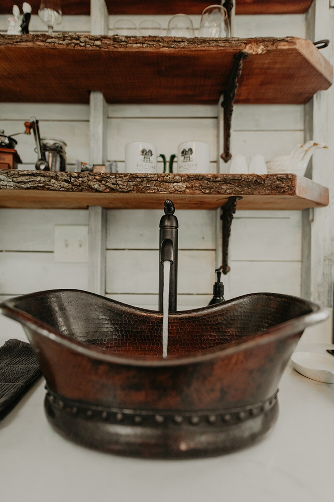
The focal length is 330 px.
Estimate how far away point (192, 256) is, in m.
1.091
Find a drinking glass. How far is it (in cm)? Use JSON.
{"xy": [214, 22], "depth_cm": 91.9}
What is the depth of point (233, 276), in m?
1.087
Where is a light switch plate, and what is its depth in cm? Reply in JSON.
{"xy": [71, 243], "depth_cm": 108.8}
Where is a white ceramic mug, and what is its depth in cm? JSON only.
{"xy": [193, 157], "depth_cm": 91.1}
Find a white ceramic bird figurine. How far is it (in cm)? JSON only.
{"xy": [295, 159], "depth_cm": 93.1}
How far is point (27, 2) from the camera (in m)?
1.029
